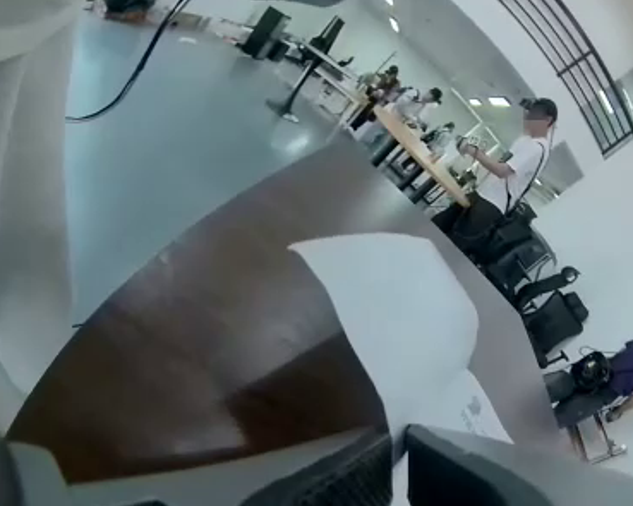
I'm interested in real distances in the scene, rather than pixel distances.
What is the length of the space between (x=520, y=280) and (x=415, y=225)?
8.662ft

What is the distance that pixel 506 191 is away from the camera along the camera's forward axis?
1554 millimetres

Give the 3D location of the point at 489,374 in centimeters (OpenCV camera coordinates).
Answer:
(28.4, 20.3, 33.5)

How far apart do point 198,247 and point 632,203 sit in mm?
4174

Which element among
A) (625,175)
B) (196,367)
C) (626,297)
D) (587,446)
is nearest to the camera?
(196,367)

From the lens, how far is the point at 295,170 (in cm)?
40.4

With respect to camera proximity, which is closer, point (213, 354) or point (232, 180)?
point (213, 354)

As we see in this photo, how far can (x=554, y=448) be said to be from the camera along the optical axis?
0.289 m

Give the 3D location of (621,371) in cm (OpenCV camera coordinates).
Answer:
(182.7, 66.9, 74.9)

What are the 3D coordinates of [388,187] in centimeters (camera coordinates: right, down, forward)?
(16.8, -16.3, 61.9)

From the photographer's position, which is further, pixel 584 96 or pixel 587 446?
pixel 584 96

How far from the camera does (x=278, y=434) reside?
152 mm

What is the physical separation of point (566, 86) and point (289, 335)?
16.025 ft

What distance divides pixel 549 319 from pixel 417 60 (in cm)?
470.6

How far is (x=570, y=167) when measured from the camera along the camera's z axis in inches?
112.30

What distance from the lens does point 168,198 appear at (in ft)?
4.477

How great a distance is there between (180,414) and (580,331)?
10.196 feet

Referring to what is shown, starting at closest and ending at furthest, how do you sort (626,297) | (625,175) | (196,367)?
(196,367), (626,297), (625,175)

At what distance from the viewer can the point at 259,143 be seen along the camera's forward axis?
2269mm

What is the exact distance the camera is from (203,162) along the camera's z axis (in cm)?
170.5

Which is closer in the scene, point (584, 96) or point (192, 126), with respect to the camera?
point (192, 126)

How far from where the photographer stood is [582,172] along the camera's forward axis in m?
2.710

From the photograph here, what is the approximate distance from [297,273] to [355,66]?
215.05 inches
